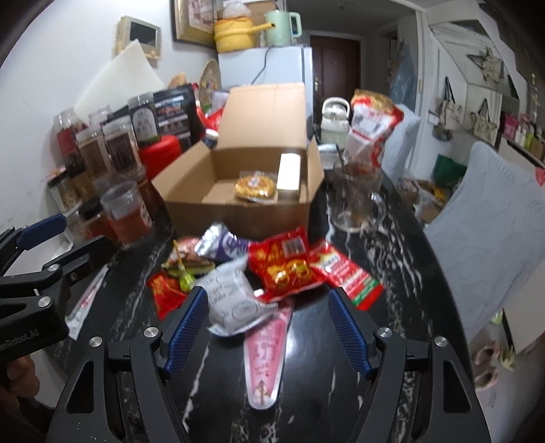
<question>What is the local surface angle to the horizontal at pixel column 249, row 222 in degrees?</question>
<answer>approx. 84 deg</answer>
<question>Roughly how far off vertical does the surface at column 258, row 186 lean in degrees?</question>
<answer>approx. 78 deg</answer>
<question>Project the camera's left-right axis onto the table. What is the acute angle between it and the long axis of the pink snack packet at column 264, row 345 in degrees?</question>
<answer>approx. 80 deg</answer>
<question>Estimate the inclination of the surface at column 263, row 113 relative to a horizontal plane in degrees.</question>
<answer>approx. 36 deg</answer>
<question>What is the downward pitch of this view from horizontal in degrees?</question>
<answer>approx. 39 deg</answer>
